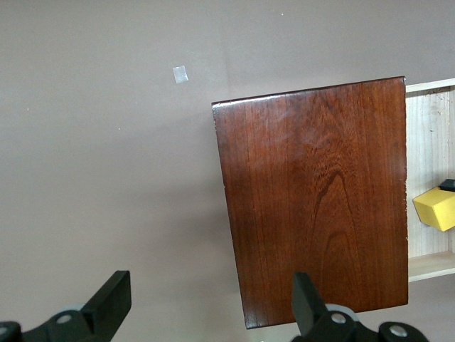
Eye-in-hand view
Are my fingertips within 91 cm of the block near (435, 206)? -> Yes.
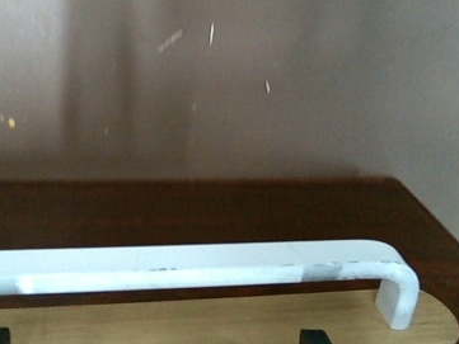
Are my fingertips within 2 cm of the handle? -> No.
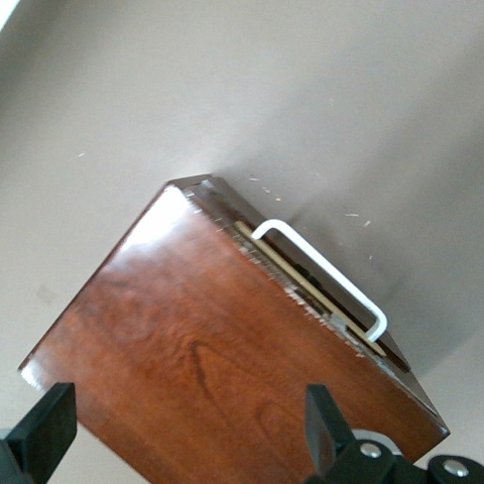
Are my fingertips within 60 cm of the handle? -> Yes.
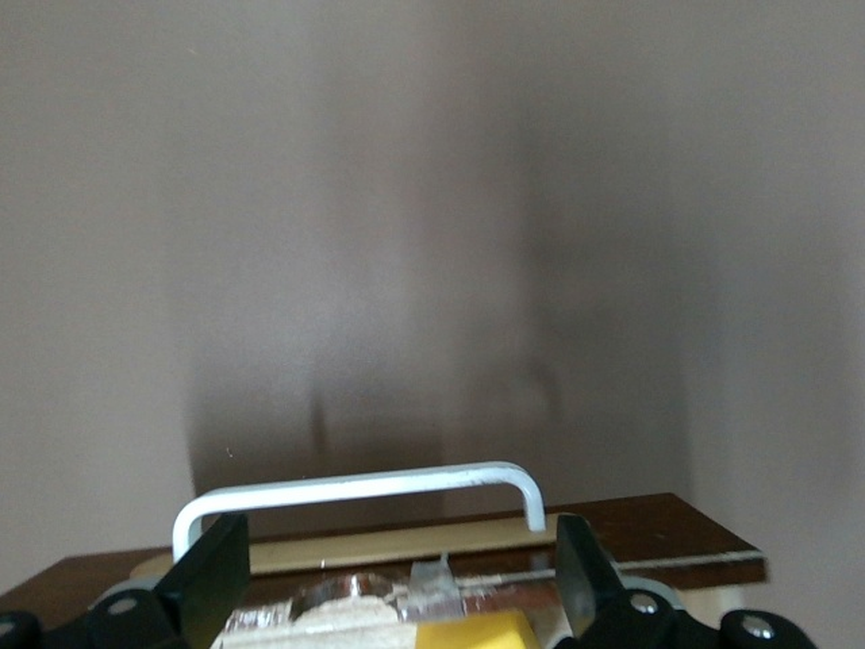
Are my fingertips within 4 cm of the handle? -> No.
